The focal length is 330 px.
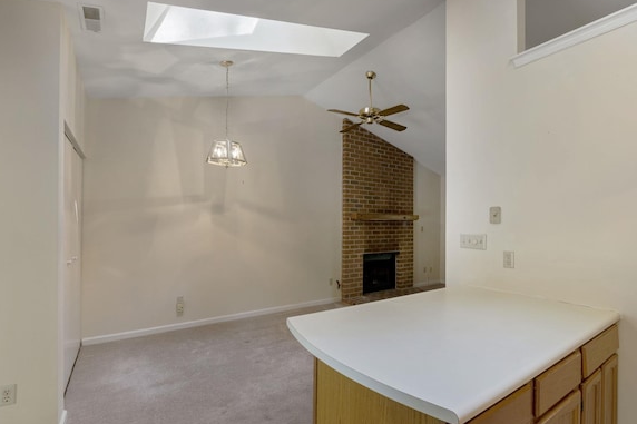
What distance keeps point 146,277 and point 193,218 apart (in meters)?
0.83

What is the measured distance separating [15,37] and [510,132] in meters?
2.91

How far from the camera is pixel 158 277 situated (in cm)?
381

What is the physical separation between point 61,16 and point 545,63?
2.84 meters

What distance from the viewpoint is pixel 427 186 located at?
20.4 ft

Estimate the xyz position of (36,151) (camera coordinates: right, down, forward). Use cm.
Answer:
(-163, -35, 198)

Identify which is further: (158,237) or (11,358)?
(158,237)

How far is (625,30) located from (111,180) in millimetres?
4239

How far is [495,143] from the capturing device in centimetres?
200

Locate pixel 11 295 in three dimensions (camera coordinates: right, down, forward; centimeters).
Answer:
(-172, 47, 191)

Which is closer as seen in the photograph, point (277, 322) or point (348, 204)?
point (277, 322)

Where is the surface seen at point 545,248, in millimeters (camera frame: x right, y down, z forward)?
(1260, 205, 1744)

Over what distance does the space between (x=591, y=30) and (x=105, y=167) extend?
414 centimetres

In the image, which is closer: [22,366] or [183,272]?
[22,366]

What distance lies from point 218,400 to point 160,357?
107 centimetres

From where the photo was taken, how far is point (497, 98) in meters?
1.99

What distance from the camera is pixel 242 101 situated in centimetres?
433

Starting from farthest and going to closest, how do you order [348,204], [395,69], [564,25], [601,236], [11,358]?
[348,204] → [395,69] → [564,25] → [11,358] → [601,236]

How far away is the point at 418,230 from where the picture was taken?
20.0 ft

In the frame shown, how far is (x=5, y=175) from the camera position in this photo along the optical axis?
6.30ft

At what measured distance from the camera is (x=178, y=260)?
12.9 feet

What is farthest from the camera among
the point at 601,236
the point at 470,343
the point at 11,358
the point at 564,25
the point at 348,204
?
the point at 348,204

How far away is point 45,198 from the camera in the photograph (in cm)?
199
